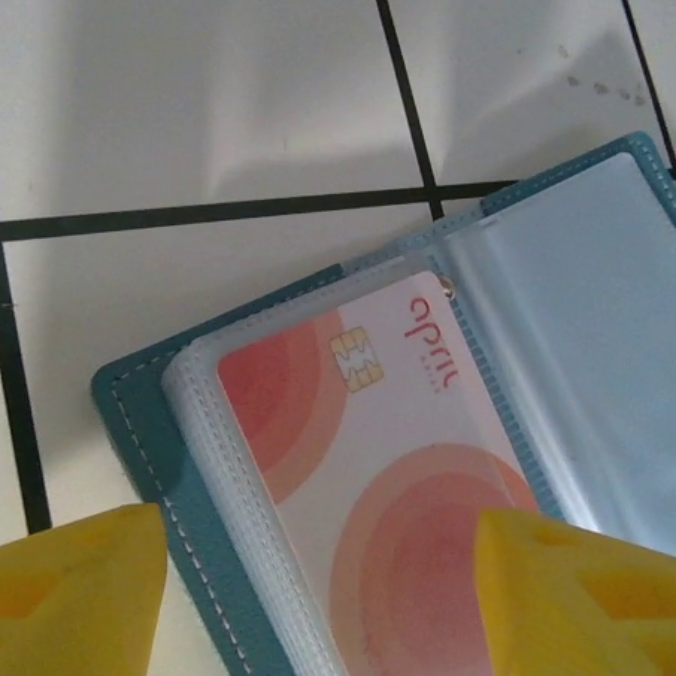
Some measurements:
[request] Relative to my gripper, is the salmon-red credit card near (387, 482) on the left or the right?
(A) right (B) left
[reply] (A) right
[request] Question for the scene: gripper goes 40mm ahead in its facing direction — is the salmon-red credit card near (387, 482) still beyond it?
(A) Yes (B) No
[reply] (B) No
